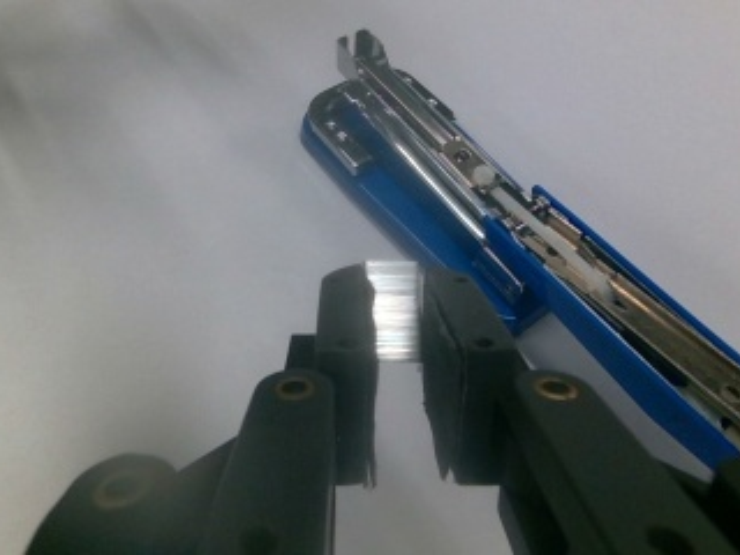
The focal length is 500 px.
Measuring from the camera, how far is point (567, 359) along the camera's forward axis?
176 millimetres

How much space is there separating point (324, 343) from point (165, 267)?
0.458 ft

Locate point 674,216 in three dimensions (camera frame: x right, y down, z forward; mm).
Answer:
(123, -25, 209)

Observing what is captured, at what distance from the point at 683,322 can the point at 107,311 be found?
0.190m

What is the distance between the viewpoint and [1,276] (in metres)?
0.190

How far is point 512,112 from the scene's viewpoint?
24.0 cm

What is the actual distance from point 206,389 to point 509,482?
0.407ft

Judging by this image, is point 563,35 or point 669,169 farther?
point 563,35

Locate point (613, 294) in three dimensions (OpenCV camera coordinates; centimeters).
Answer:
(7.1, 0.5, 15.0)

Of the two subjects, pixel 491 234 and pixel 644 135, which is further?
pixel 644 135

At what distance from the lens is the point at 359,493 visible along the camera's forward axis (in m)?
0.153

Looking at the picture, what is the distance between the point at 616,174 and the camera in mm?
220

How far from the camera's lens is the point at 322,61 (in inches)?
10.18

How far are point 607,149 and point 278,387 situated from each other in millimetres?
210

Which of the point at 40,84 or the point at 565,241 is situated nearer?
the point at 565,241

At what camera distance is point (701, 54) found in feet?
0.860

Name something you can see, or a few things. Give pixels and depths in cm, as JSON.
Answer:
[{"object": "stapler", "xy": [507, 243], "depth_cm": 16.4}]

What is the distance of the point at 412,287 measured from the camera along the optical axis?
9.3 centimetres
